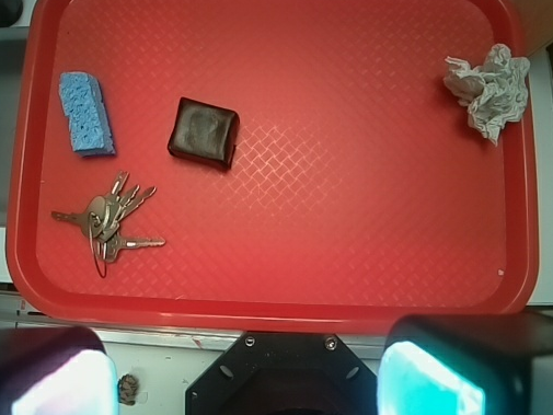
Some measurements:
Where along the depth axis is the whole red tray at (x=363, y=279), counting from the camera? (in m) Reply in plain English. The camera is separated from the whole red tray at (x=363, y=279) by 0.291 metres.
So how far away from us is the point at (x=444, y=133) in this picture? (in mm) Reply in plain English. In this image, the depth of the point at (x=444, y=133) is roughly 310 millimetres.
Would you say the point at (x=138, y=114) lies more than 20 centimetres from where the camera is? Yes
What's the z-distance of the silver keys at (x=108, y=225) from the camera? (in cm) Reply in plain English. The silver keys at (x=108, y=225) sits 27.4 centimetres from the camera.
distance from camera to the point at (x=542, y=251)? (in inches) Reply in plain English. The distance between the lens and the point at (x=542, y=251) is 12.1 inches.
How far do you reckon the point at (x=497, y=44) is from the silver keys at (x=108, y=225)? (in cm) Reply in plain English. Measured point to point, the point at (x=497, y=44) and the silver keys at (x=108, y=225) are 34.5 centimetres apart.
